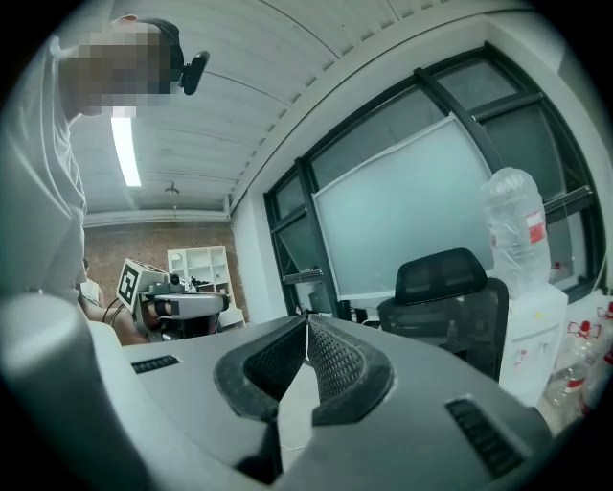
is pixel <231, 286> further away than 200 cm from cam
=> Yes.
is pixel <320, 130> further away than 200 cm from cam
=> No.
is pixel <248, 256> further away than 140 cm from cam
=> Yes.
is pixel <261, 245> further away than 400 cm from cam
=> No.
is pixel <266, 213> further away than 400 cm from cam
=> No.
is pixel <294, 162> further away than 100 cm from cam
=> Yes.
